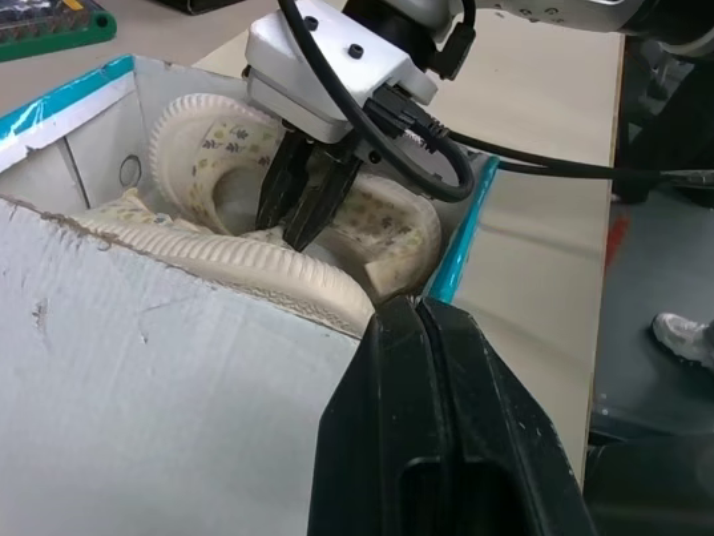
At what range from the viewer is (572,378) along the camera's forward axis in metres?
0.270

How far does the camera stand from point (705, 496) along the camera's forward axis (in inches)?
15.23

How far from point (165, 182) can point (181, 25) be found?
33.7 centimetres

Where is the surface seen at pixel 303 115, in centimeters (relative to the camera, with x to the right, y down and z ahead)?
(-2.1, -5.9, 20.6)

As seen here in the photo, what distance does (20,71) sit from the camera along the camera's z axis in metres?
0.438

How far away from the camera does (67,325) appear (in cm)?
17.5

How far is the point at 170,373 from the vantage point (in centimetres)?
16.7

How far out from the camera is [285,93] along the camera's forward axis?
0.202 m

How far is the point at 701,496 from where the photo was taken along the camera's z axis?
1.277 feet

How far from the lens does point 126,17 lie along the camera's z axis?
0.532 m

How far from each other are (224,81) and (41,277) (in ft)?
0.488

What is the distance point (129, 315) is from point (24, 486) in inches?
2.75

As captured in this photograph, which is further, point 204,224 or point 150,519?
point 204,224

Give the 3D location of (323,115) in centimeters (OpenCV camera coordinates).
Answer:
(-1.2, -5.7, 19.9)

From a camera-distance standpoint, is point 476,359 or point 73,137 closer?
point 476,359

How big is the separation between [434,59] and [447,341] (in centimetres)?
19.8

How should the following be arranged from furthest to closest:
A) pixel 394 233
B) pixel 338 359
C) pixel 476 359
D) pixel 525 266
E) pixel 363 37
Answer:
pixel 525 266 > pixel 394 233 > pixel 363 37 > pixel 338 359 > pixel 476 359

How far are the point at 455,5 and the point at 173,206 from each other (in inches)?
6.55

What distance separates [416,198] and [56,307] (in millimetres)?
158

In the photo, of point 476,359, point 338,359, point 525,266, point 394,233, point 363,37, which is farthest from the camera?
point 525,266

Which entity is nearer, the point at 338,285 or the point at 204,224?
the point at 338,285

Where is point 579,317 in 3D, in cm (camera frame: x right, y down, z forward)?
(12.9, 2.9, 30.0)

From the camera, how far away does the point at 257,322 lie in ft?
0.542
